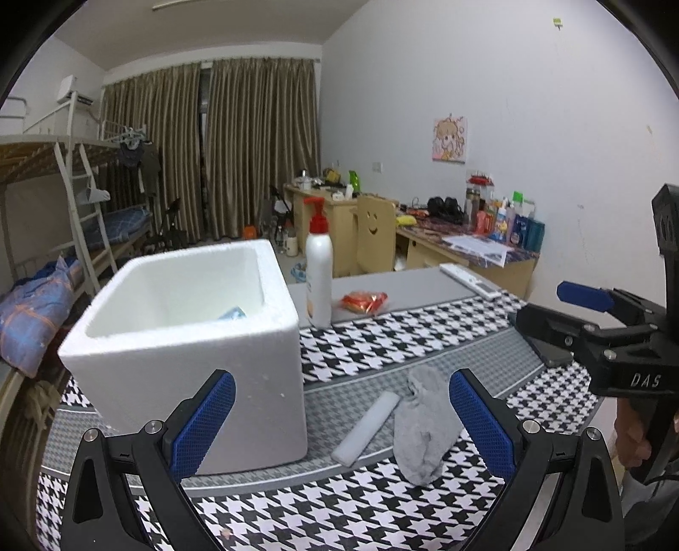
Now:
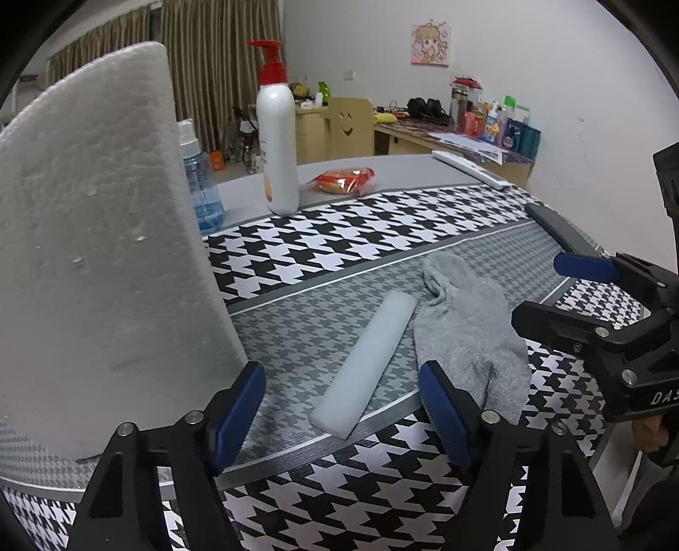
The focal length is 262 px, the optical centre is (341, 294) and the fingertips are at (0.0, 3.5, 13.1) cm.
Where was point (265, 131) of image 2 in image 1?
[311, 271]
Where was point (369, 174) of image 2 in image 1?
[383, 298]
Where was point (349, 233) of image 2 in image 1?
[364, 347]
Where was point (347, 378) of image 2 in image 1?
[353, 437]
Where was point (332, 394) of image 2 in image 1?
[344, 444]
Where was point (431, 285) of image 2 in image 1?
[411, 387]
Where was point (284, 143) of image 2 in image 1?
[324, 281]
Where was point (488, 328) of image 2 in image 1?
[440, 414]
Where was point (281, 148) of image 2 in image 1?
[323, 286]
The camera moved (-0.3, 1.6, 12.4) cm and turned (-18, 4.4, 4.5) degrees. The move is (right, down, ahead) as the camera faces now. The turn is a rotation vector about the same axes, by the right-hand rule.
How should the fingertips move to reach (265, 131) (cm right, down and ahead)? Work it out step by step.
Match in image 1: (311, 271)
Lens distortion: too large to triangulate
Depth by eye: about 20.0 cm
Right of the camera: about -7.0 cm
Down from the camera: about -15.2 cm
Offset = (right, down, depth) - fingertips = (-7.0, -15.2, 20.0) - (0.0, 3.5, 13.1) = (-7.0, -18.7, 6.9) cm
Would the fingertips close on that exact spot? no
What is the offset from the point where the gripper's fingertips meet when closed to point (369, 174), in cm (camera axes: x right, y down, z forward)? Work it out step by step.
Match in image 1: (383, 298)
Lens distortion: too large to triangulate
Depth by eye: about 30.6 cm
Right of the camera: about 3.5 cm
Down from the camera: about -15.3 cm
Offset = (right, down, depth) - fingertips = (3.5, -15.3, 30.6) - (0.0, 3.5, 13.1) = (3.5, -18.8, 17.5) cm
Would the fingertips close on that exact spot? no
